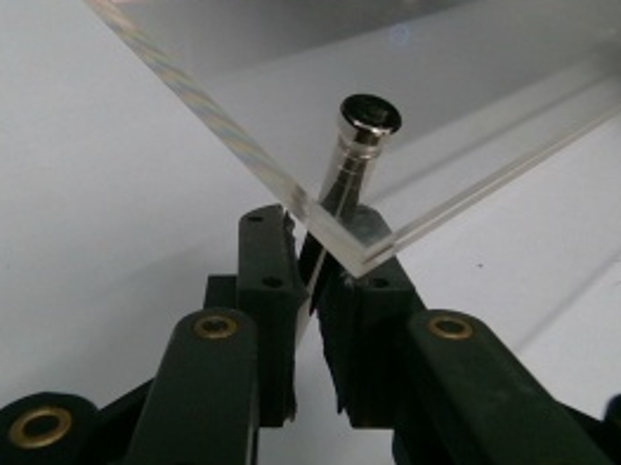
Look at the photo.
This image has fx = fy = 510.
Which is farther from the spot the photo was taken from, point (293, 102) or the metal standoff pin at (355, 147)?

point (293, 102)

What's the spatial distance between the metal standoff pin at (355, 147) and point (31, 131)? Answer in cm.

10 cm

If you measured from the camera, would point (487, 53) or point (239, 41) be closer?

point (239, 41)

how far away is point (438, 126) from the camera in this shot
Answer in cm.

18 cm

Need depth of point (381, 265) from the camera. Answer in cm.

9 cm

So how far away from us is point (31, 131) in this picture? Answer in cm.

13 cm

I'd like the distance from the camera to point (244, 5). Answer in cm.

18 cm

